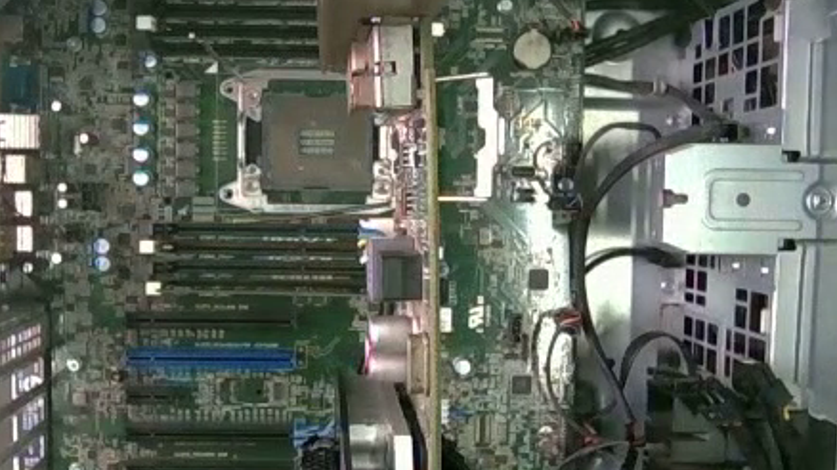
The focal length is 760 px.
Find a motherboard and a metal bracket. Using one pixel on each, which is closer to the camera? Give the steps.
Motherboard: at (216, 205), depth ~ 40.1 cm
Metal bracket: at (738, 197), depth ~ 32.7 cm
Compare the depths: 32.7 < 40.1
Answer: metal bracket
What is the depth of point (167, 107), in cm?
39.7
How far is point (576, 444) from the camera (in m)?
0.412
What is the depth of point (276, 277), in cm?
40.3
